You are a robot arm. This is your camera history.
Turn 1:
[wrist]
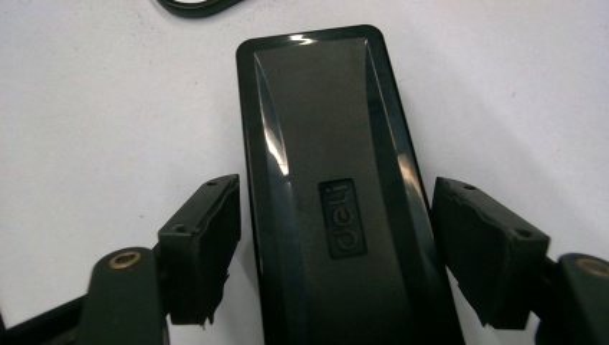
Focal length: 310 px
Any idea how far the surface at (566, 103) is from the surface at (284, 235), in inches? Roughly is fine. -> 5 inches
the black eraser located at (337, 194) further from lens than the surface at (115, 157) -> no
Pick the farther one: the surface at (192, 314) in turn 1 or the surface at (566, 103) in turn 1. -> the surface at (566, 103) in turn 1
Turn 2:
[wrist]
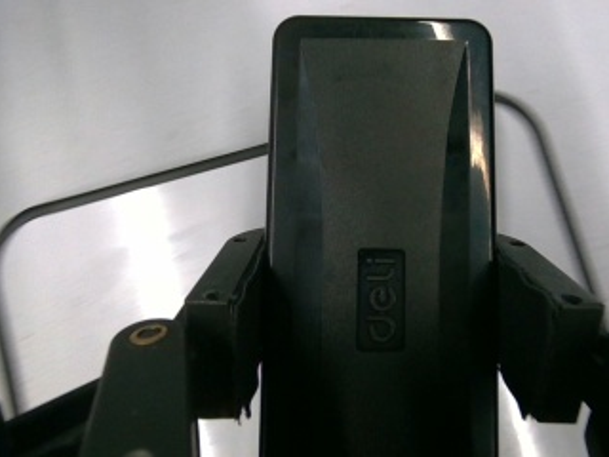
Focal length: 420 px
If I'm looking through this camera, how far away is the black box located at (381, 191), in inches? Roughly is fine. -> 3 inches
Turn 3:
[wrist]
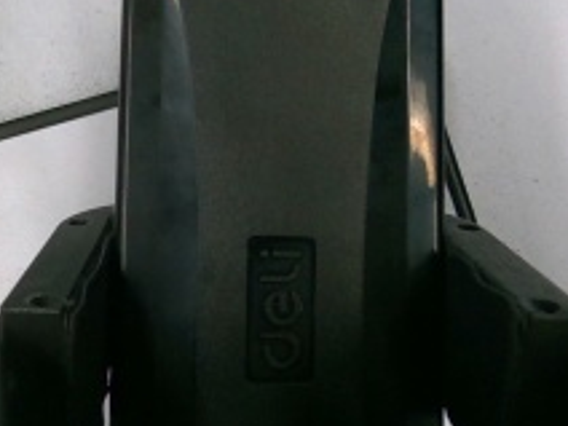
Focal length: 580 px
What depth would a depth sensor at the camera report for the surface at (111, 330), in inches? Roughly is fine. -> 3 inches
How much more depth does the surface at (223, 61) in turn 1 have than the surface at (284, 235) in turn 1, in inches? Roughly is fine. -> 2 inches
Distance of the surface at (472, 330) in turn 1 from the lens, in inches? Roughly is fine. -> 4 inches
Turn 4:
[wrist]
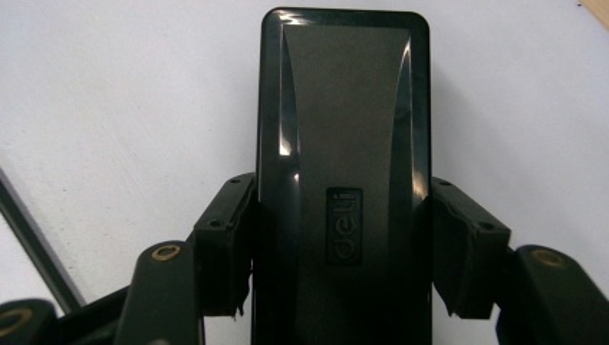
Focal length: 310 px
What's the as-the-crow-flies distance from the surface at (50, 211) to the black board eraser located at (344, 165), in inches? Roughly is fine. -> 5 inches
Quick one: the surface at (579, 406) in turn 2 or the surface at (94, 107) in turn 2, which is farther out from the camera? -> the surface at (94, 107) in turn 2
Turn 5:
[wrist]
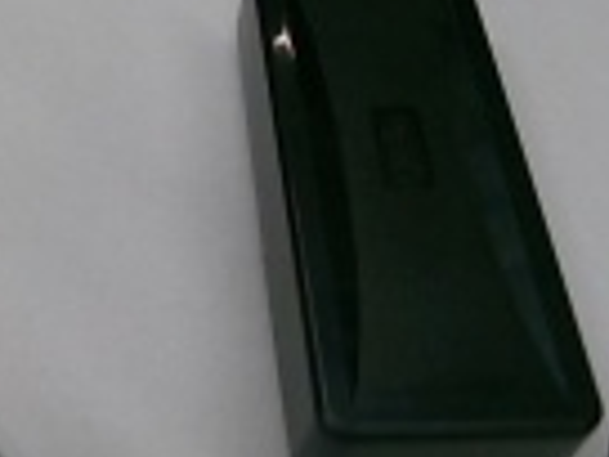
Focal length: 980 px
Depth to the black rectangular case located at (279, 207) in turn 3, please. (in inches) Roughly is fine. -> 3 inches
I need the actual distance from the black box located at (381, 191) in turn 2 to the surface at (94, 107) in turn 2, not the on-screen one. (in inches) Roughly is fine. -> 4 inches
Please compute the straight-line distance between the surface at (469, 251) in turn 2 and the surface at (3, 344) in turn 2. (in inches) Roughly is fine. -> 5 inches
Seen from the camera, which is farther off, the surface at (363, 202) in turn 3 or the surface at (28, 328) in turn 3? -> the surface at (363, 202) in turn 3
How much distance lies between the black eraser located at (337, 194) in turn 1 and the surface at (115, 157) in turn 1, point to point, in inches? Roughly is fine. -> 4 inches
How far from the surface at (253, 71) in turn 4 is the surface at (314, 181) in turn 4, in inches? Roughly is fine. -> 3 inches
